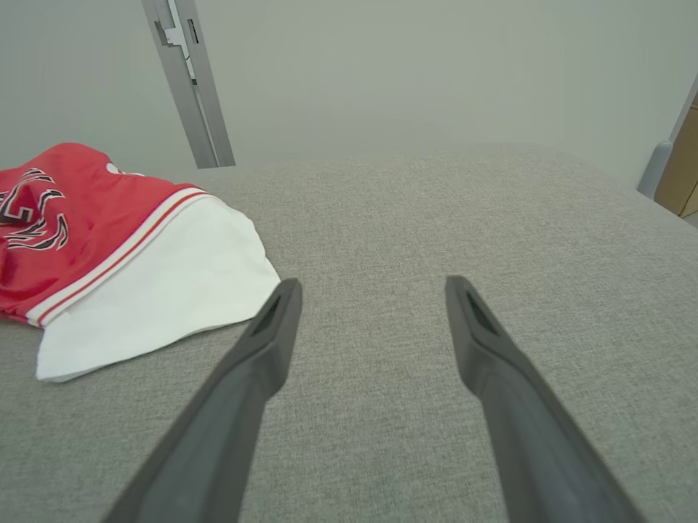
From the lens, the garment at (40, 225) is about 0.283m away.
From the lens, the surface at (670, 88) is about 0.710m away.
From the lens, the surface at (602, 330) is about 0.205m away.
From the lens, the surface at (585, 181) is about 0.364m away.
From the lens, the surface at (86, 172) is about 0.339m away.
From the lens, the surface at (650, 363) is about 0.187m away.
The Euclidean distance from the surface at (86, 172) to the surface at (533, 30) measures 0.730m.
